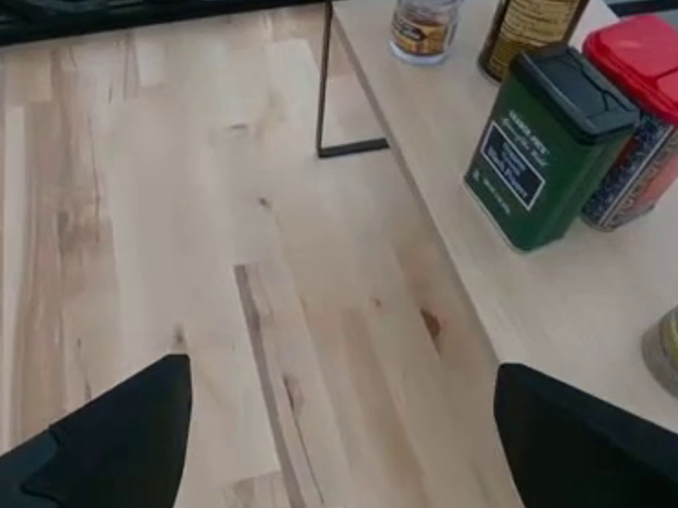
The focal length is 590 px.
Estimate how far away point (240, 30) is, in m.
0.639
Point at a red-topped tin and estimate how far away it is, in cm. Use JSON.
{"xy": [673, 77], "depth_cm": 26.0}
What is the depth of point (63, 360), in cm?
43.0
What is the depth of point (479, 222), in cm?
31.8
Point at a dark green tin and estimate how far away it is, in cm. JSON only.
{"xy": [563, 121], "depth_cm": 24.8}
